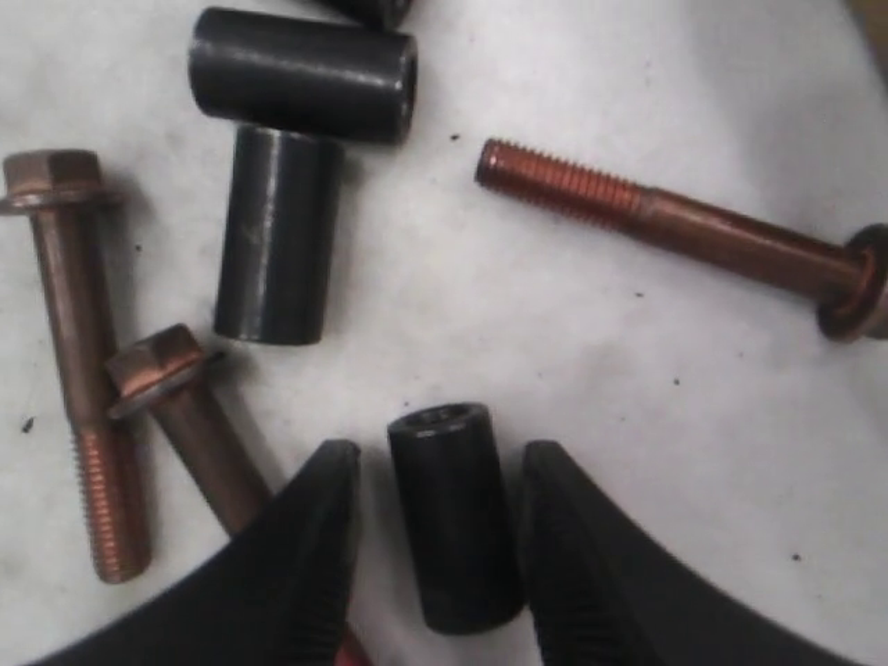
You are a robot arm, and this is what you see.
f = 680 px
**Quick check: the lone sleeve wider than 0.29 inches? Write 1 for yes and 0 for no.**
1

